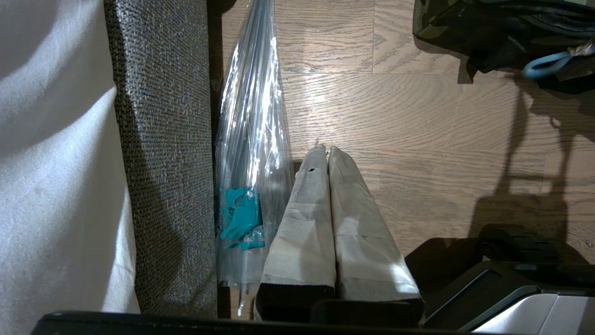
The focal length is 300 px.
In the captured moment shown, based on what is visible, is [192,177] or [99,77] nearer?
[99,77]

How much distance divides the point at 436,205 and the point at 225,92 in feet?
1.386

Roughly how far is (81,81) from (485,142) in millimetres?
584

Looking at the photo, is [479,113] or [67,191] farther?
[479,113]

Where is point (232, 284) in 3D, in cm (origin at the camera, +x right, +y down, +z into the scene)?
(-11.3, 19.6, 52.0)

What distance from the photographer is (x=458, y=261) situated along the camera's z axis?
55.7 centimetres

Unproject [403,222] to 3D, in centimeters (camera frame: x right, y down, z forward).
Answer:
(19.5, 9.3, 54.9)

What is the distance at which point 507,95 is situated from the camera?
0.522 meters

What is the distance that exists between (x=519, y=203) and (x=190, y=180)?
56.5 centimetres

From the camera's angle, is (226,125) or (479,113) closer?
(226,125)

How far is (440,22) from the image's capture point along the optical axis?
43.5cm

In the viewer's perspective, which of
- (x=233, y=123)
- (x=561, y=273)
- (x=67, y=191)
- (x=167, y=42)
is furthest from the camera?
(x=233, y=123)

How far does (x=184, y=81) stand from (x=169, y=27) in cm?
5.5

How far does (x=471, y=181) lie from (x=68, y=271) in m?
0.580

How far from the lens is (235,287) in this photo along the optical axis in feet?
1.774

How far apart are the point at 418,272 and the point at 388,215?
0.126m

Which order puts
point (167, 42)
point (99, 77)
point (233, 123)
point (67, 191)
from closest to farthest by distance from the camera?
point (67, 191) < point (99, 77) < point (167, 42) < point (233, 123)

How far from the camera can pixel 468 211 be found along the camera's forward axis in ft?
1.789

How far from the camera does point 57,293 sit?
150mm

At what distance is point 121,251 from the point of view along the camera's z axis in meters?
0.206

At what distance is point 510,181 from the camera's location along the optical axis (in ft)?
1.765

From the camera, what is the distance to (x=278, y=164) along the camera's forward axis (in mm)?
496

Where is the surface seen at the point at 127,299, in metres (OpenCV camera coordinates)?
(-0.118, 0.090, 0.208)
